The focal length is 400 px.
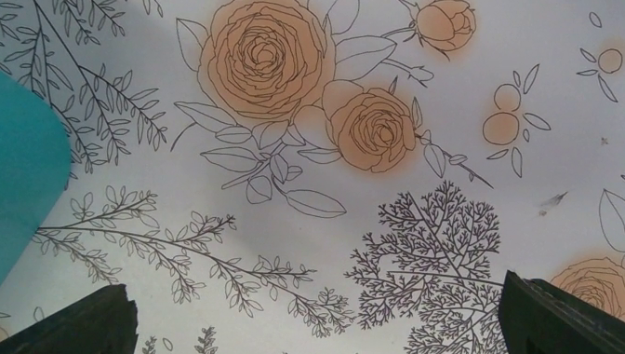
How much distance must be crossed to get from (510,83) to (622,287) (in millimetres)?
89

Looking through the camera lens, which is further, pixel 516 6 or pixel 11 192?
pixel 516 6

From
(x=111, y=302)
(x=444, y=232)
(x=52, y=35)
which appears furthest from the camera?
(x=444, y=232)

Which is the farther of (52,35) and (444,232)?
(444,232)

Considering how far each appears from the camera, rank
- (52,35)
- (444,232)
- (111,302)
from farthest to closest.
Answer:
(444,232), (52,35), (111,302)

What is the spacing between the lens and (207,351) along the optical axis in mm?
141

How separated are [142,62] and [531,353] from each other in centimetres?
12.8

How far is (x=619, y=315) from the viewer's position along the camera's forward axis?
148 millimetres

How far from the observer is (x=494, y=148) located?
0.434 ft

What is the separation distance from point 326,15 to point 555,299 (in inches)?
3.76

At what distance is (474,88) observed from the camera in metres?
0.128

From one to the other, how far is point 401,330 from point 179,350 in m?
0.078

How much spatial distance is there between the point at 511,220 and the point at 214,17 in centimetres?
11.9

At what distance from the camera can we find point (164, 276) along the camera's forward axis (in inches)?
5.29

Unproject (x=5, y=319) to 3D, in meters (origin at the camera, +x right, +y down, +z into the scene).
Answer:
(-0.102, 0.047, 0.134)

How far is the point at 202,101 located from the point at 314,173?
0.042m

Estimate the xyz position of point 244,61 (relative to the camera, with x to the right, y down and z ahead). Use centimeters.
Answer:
(-2.1, -3.6, 12.2)

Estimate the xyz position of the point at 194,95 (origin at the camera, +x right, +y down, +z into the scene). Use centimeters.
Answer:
(-3.6, -2.5, 12.3)

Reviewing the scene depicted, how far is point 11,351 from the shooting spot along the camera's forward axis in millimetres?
65

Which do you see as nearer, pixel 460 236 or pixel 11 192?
pixel 11 192

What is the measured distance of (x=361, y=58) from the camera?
124 mm

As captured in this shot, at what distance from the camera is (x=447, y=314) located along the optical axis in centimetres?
14.4

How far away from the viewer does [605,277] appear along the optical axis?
0.145 metres
